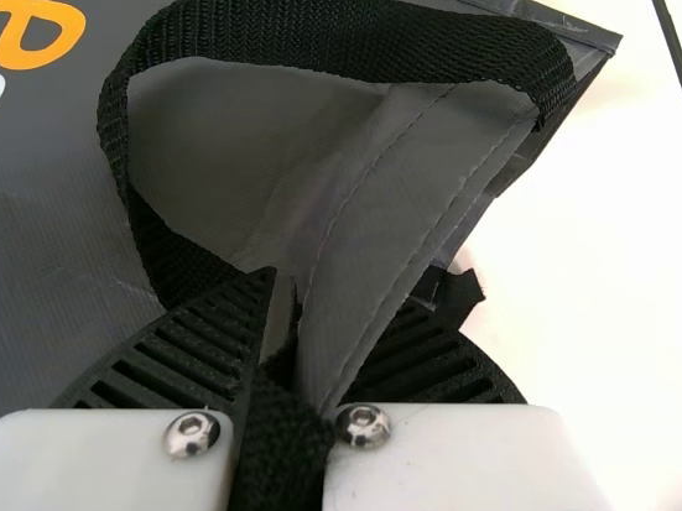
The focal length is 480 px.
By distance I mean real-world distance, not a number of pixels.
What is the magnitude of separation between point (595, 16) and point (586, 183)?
0.607 feet

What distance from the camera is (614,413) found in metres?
0.324

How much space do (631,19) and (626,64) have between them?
0.178 feet

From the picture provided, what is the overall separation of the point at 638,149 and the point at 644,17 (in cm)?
14.8

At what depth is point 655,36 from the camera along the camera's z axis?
45.9 centimetres

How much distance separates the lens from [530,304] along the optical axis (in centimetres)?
33.0

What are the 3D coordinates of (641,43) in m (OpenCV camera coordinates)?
(0.286, -0.201, 0.449)

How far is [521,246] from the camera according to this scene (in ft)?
1.103

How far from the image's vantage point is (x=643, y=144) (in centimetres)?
41.9

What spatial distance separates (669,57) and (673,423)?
34.2 centimetres

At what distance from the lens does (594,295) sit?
344 mm

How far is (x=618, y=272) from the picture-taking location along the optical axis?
1.155 ft

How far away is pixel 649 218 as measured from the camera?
369 millimetres

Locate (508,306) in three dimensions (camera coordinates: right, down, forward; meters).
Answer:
(0.112, 0.034, 0.324)

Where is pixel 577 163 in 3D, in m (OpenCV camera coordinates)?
(0.191, -0.074, 0.386)

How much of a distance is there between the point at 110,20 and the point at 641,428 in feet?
1.424

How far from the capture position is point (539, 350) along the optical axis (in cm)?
32.4
